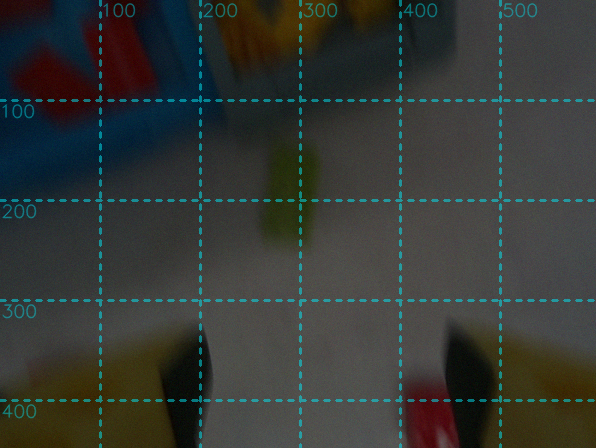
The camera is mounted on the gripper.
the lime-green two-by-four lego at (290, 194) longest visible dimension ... 6.4 centimeters
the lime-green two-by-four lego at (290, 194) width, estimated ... 3.1 centimeters
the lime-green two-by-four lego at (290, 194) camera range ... 27.0 centimeters
